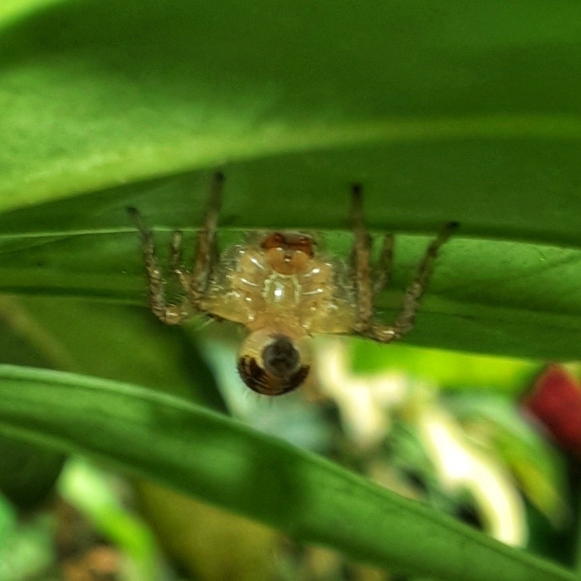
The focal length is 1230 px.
Looking at this photo, what's the depth of the spider at 281,291? Round it. The estimated depth of the spider at 281,291 from the camera is 5 cm.
how about the spot at 464,124, is it farther than 1.9 cm from the camera
Answer yes or no. yes
What's the distance to the spot at 522,266 from the camera position? Round it. In camera coordinates, the spot at 522,266 has a depth of 4 cm.
How far does the spider at 281,291 sit from the spot at 464,124? Round it. From the spot at 464,124 to the spider at 281,291 it is 2 cm.
please estimate depth for the spot at 432,155
Round it. The camera sees the spot at 432,155 at a depth of 4 cm.
The spot at 156,79 — depth? Round it. The spot at 156,79 sits 4 cm from the camera.
